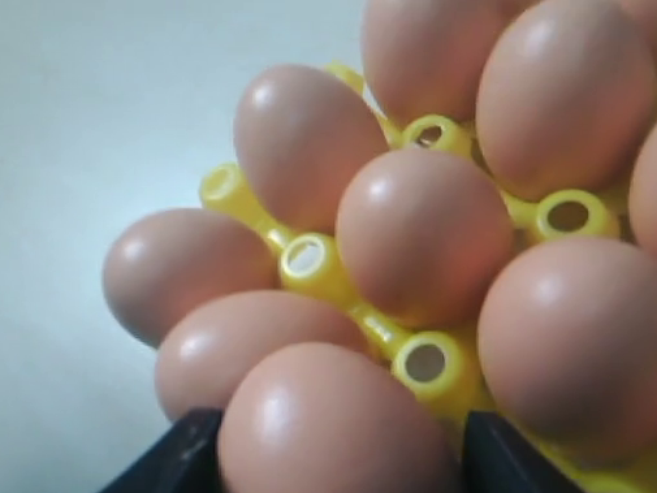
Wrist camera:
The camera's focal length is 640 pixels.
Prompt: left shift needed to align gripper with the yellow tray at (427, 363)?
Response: no

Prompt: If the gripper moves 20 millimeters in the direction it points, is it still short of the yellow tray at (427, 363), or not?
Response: yes

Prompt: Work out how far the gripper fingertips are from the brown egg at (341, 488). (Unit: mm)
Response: 30

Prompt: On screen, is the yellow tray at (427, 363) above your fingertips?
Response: yes

